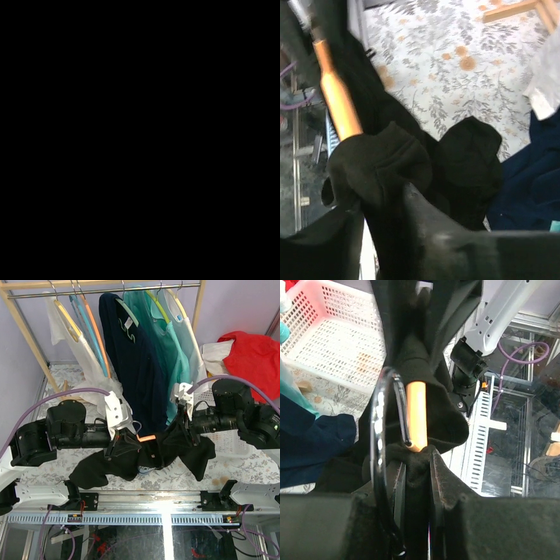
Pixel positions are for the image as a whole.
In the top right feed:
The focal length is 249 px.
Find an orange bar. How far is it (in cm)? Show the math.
Position in the image: (337, 101)
Endpoints: (317, 40), (351, 135)
Size in pixels = √((351 - 317)² + (135 - 40)²) = 101 px
True size ≈ 5.5 cm
Distance = focal length · true size / size in pixels = 249 · 5.5 / 101 = 13.6 cm
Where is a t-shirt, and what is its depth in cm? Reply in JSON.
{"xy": [384, 165], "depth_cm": 12.3}
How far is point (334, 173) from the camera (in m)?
0.133
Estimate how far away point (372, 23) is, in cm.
68.8
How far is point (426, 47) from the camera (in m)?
0.637
